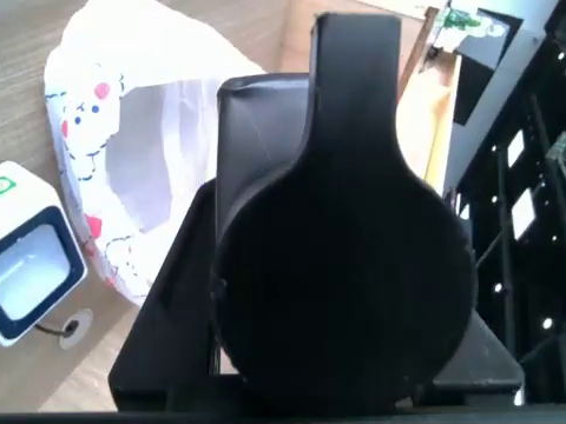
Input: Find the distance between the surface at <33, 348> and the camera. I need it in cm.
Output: 43.0 centimeters
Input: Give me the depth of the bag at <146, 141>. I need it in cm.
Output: 47.0 centimeters
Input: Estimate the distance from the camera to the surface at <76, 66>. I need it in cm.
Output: 28.6 centimeters
